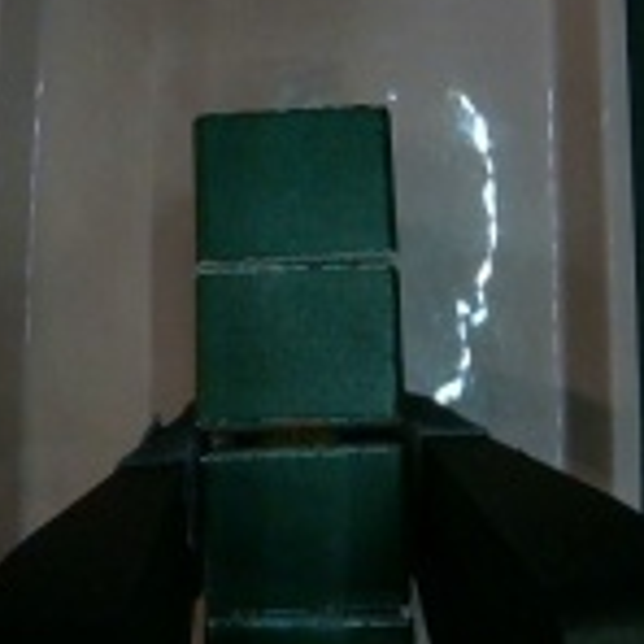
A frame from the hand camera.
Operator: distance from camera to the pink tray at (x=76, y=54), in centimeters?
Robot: 15.4 centimeters
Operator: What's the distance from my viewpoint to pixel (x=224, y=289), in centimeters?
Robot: 10.7 centimeters
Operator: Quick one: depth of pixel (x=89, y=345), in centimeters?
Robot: 14.8 centimeters
